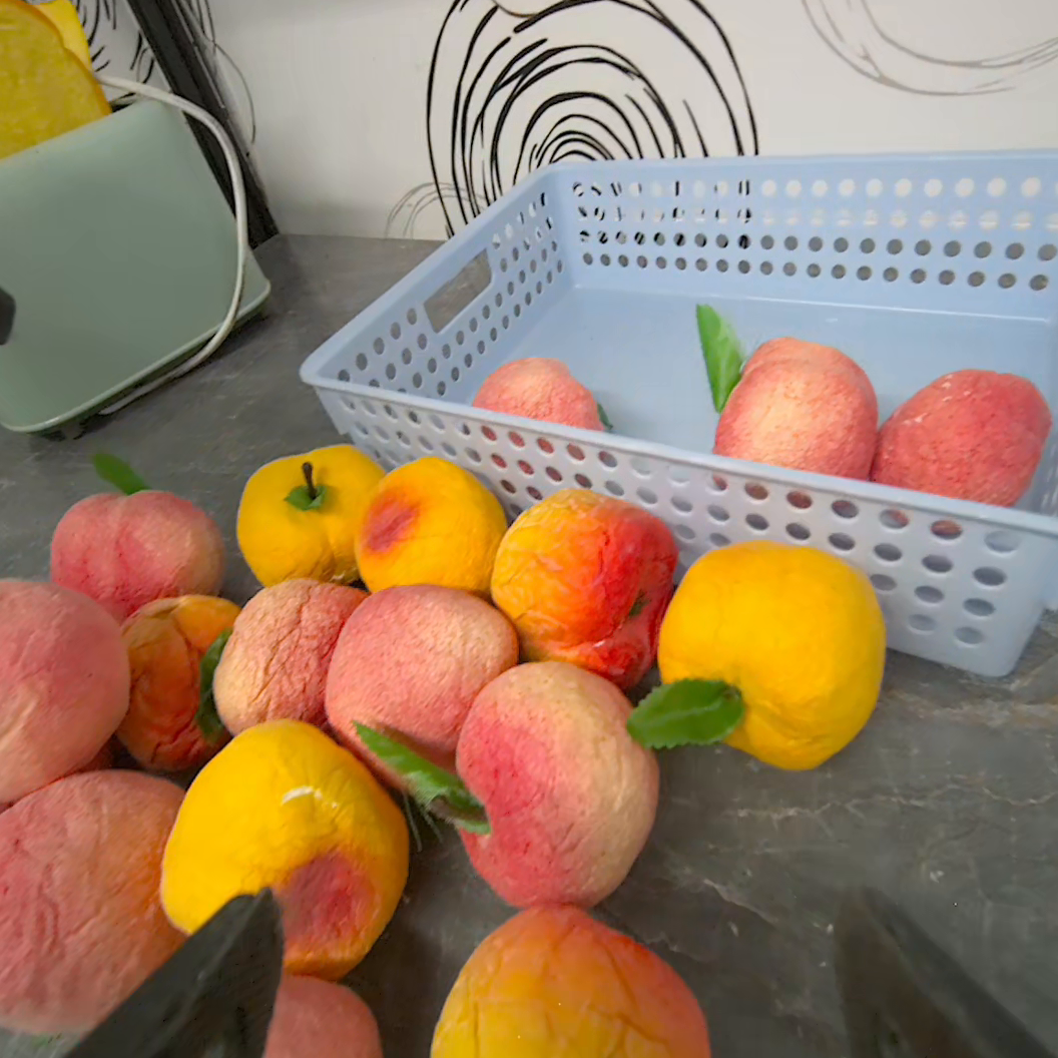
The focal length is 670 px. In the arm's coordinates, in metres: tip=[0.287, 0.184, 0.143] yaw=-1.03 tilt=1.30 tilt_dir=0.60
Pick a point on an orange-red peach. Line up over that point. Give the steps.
Orange-red peach: at (570, 1035)
Where the gripper would land: (637, 1057)
Offset right in the image ≈ -0.014 m
Offset up in the image ≈ 0.002 m
Image right, in the arm's axes = (cos(yaw), sin(yaw)) = (cos(-1.03), sin(-1.03)) = (0.515, -0.857)
Image up, in the arm's axes = (-sin(yaw), cos(yaw)) = (0.857, 0.515)
Move = offset right × image right + offset up × image up = -0.014 × (0.515, -0.857) + 0.002 × (0.857, 0.515) = (-0.005, 0.013) m
New position = tip + move = (0.287, 0.184) + (-0.005, 0.013) = (0.282, 0.197) m
Length of the move = √((-0.005)² + 0.013²) = 0.014 m
Already lined up (within 0.02 m)? 0.014 < 0.02, so yes
